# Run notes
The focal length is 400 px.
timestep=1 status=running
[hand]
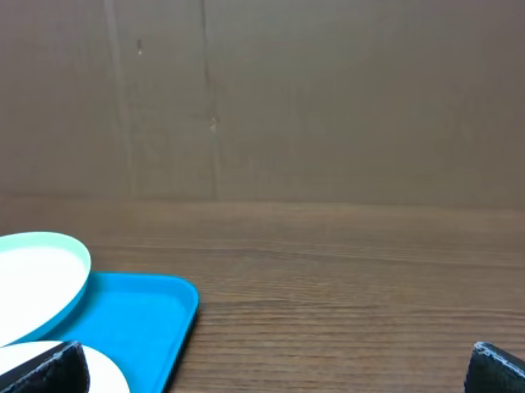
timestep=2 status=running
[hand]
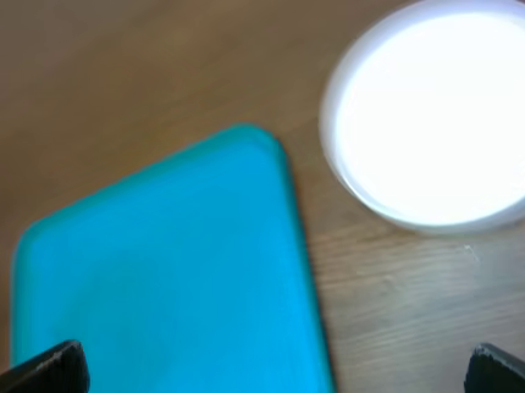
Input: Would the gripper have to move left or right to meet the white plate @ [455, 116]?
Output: right
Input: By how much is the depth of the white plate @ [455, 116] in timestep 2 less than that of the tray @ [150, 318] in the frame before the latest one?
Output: 6.2 cm
